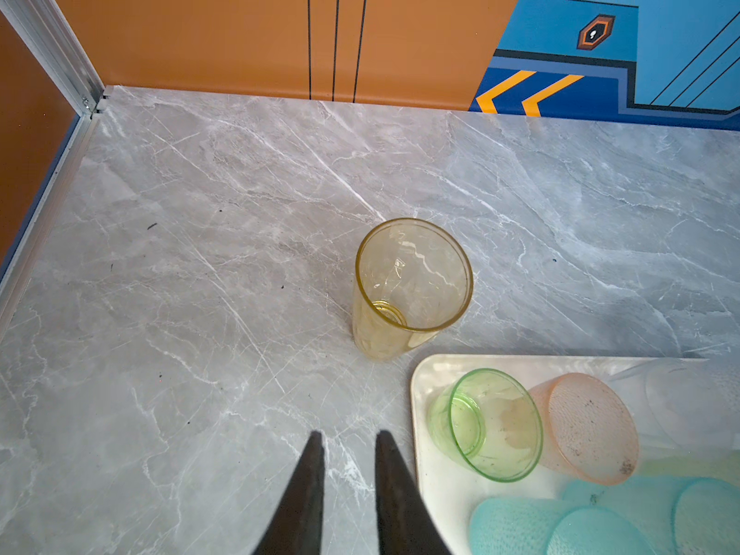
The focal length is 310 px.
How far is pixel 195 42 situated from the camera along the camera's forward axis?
423mm

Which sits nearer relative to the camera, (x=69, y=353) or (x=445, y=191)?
(x=69, y=353)

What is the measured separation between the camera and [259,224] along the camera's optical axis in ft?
1.23

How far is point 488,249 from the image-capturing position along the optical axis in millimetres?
413

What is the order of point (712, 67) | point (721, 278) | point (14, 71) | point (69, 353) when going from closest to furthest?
1. point (69, 353)
2. point (14, 71)
3. point (721, 278)
4. point (712, 67)

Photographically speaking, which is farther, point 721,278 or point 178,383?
point 721,278

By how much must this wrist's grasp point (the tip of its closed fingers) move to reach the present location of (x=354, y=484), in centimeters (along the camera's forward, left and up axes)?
(18.8, 0.8, -12.4)

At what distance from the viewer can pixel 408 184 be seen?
0.44 metres

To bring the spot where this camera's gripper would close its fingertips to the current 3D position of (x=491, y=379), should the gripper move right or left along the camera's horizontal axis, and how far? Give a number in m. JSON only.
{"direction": "right", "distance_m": 0.107}

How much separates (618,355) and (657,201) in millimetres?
272

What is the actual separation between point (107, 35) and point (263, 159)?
272 mm

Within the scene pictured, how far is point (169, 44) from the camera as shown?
0.42 meters

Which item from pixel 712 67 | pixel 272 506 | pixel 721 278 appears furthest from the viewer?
pixel 712 67

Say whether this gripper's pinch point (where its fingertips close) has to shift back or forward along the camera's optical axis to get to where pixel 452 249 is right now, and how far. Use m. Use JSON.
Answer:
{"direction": "forward", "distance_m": 0.142}

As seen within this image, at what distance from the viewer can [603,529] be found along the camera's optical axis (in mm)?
192

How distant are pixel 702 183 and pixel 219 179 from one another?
74.2cm

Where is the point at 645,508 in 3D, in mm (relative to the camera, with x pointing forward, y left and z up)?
(217, -178, -140)

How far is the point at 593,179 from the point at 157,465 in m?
0.65

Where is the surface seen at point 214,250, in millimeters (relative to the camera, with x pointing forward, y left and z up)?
(353, 182, 29)

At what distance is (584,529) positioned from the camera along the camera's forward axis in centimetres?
19.0

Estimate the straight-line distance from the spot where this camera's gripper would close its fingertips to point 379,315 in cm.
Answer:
11.1

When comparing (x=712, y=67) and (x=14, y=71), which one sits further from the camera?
(x=712, y=67)

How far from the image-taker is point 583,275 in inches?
16.45

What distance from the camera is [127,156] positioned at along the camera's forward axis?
38.8 cm

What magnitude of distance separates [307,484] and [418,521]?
25 millimetres

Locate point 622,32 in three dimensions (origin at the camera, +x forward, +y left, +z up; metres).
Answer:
(0.471, -0.367, 0.335)

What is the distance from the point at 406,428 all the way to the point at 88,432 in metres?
0.29
